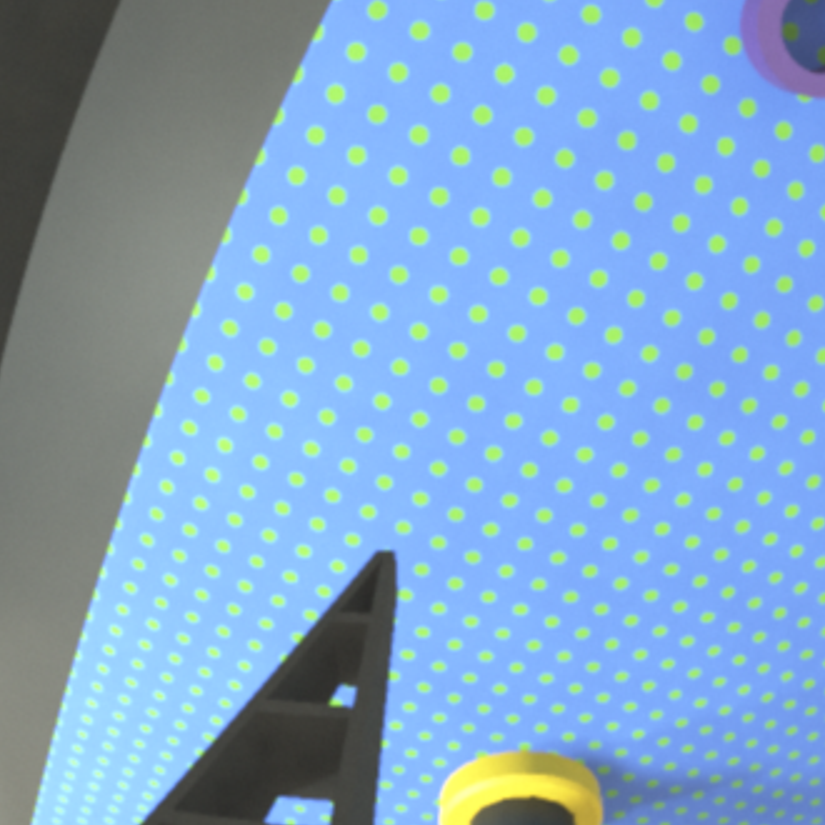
The camera sees the point at (458, 503) at a depth of 13.4 in.
To line up with the point at (388, 301), the gripper must shift left.
Moving straight along its axis, the tool tip reaches the level of the point at (388, 301) after 6.6 in.
